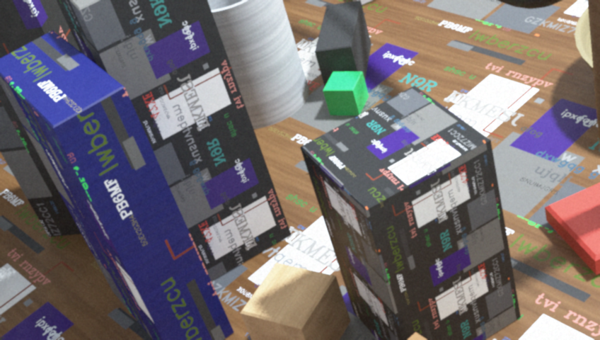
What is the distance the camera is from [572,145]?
62.5 centimetres

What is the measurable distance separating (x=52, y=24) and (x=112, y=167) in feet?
0.496

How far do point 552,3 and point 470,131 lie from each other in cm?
11.1

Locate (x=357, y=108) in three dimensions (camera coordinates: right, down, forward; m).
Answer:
(0.043, -0.045, 0.708)

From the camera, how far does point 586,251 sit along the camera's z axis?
21.01 inches

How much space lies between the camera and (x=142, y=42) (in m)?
0.513

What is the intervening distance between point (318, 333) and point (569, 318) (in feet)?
0.449

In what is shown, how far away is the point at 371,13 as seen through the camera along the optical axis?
0.825m

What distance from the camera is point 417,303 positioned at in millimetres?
480

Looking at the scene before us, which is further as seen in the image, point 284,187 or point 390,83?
point 390,83

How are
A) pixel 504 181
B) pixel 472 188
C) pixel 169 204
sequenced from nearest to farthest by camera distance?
pixel 472 188 < pixel 169 204 < pixel 504 181

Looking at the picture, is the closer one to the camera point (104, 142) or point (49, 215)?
point (104, 142)

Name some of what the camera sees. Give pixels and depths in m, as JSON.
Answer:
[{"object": "box", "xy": [343, 40], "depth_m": 0.718}]

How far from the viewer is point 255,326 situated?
0.530 metres

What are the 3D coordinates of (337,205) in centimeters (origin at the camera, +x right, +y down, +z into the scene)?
(1.8, 1.7, 47.4)

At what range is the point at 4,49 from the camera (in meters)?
0.589

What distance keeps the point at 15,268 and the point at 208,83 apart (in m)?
0.232

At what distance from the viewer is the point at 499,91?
69.1 centimetres
